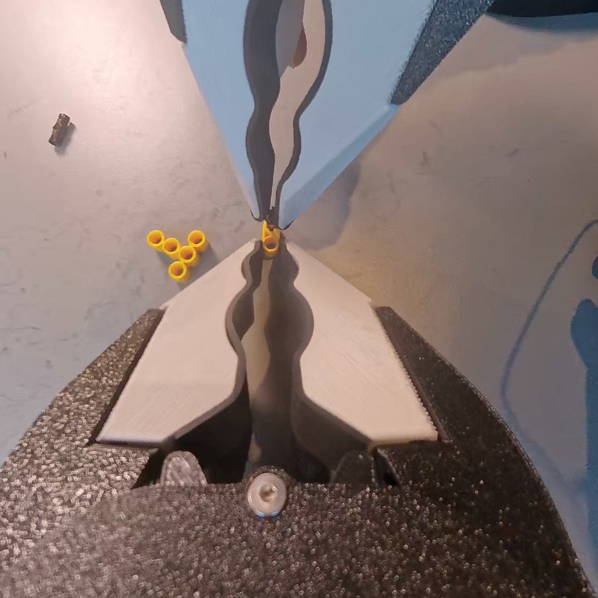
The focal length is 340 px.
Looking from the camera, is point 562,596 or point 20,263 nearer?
point 562,596

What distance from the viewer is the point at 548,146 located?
0.17 m

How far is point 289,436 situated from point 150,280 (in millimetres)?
89

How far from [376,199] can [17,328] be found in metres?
0.17

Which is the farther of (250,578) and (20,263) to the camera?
(20,263)

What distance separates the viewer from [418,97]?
0.564 feet

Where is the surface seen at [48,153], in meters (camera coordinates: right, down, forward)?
(-0.124, -0.072, 0.156)

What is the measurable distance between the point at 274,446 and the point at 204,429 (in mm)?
79

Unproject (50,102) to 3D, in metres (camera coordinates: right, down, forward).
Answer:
(-0.129, -0.102, 0.161)

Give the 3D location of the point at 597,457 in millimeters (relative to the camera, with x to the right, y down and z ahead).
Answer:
(115, 61, 144)

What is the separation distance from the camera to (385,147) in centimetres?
16.6

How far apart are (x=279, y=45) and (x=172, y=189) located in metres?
0.08

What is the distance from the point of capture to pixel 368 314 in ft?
0.32

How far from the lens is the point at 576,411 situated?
0.15 meters

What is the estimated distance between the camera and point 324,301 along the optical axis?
101mm

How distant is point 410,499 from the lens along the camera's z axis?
0.06 meters

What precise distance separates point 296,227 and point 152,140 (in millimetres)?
85

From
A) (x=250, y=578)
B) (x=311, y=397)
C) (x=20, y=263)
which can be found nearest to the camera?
(x=250, y=578)

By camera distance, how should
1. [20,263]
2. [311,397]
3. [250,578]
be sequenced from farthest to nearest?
[20,263] → [311,397] → [250,578]

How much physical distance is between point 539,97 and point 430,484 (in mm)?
202

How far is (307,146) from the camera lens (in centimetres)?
9.9

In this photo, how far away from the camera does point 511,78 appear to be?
17.6 centimetres
